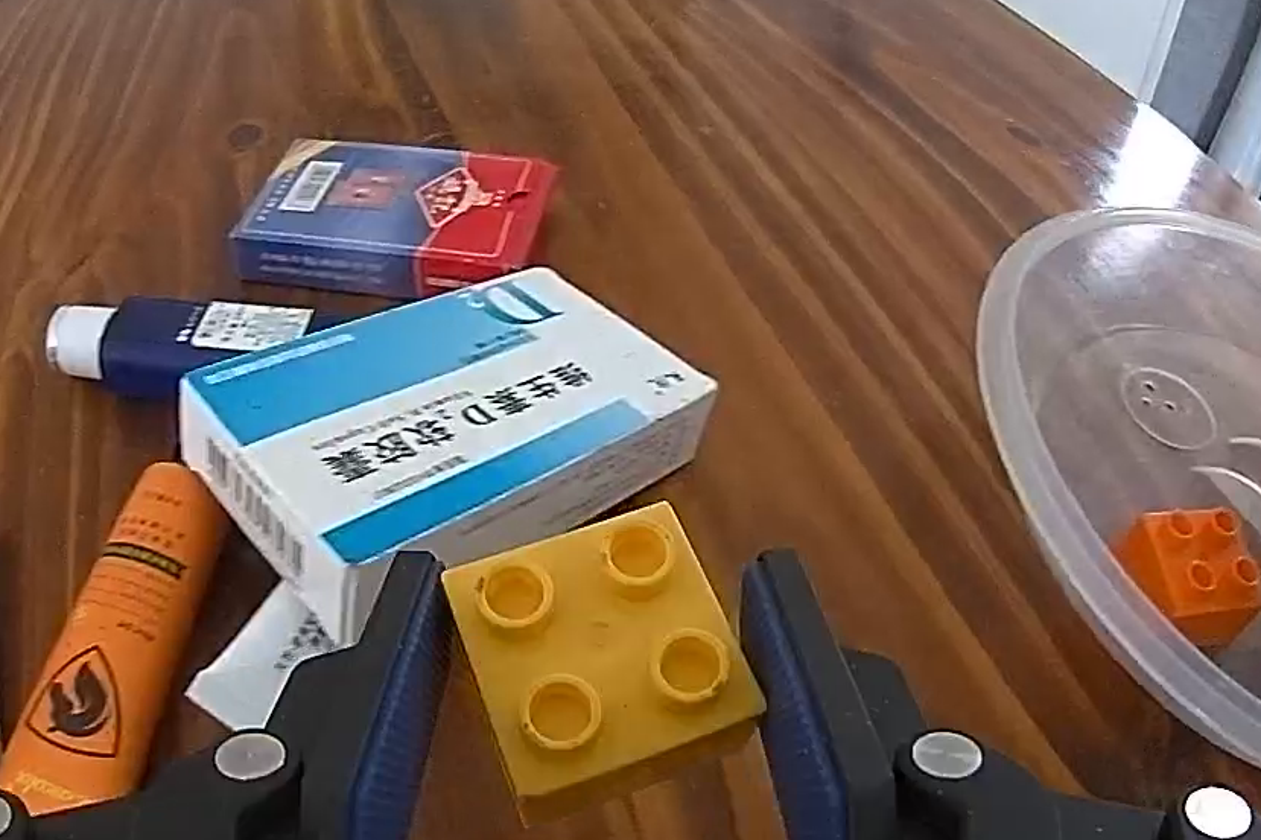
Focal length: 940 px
depth at the red-and-blue pack (inches) = 11
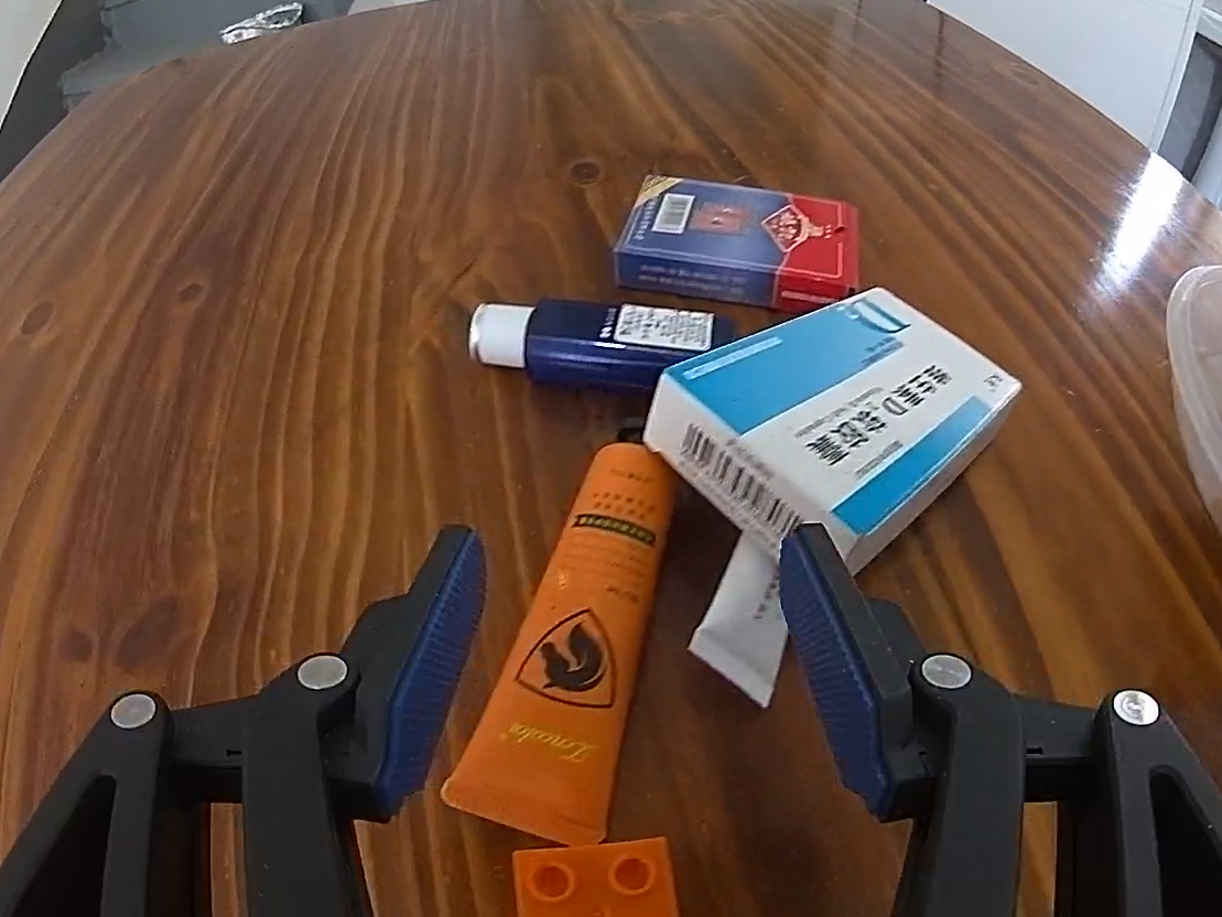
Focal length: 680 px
depth at the red-and-blue card pack (inches) = 10
